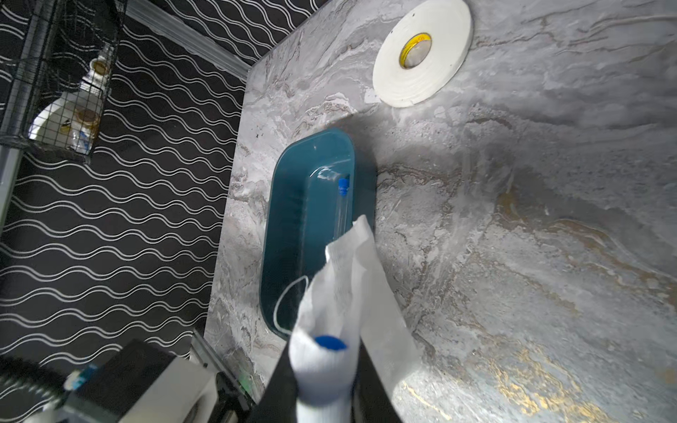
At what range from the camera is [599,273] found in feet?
0.541

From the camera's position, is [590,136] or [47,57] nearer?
[590,136]

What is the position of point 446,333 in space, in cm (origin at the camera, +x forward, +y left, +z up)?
(22.5, -11.3, -11.2)

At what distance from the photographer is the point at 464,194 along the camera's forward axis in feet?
0.767

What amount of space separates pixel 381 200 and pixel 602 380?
21.7 centimetres

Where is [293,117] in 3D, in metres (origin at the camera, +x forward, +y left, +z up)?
(0.479, 0.071, 0.169)

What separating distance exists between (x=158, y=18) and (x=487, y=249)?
0.811 m

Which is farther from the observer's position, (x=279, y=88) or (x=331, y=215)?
(x=279, y=88)

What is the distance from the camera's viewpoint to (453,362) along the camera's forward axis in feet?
0.713

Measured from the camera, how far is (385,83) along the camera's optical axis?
0.314m

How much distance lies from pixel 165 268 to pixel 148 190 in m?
0.188

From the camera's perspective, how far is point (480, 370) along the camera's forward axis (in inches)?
7.96

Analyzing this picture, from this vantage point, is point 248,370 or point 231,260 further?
point 231,260

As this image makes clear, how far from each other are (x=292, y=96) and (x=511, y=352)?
0.500 m

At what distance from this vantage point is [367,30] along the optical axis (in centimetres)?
36.8

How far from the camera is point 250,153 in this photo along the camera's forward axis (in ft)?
1.937

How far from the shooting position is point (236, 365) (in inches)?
18.81
